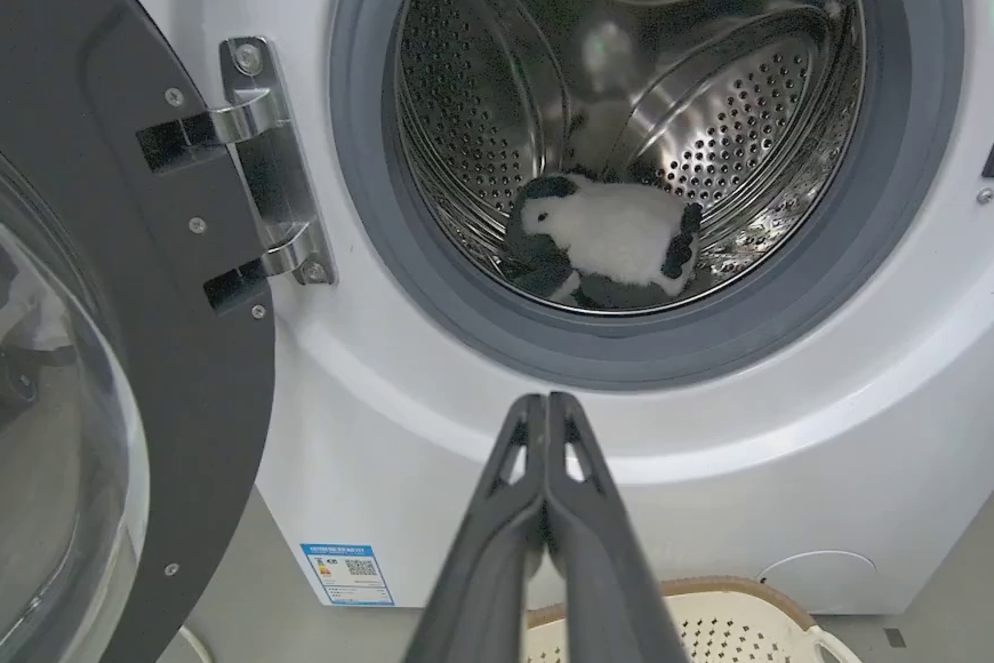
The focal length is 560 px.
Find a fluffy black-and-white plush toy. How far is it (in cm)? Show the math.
Pixel: (602, 236)
Opposite edges: (507, 228), (696, 259)
Size in pixels = √((696 - 507)² + (259 - 228)²) = 192 px
Actual size ≈ 21.6 cm
Depth = focal length × actual size / size in pixels = 560 × 21.6 / 192 = 63.0 cm
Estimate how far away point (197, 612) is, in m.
0.639
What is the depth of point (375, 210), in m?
0.353
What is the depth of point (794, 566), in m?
0.530
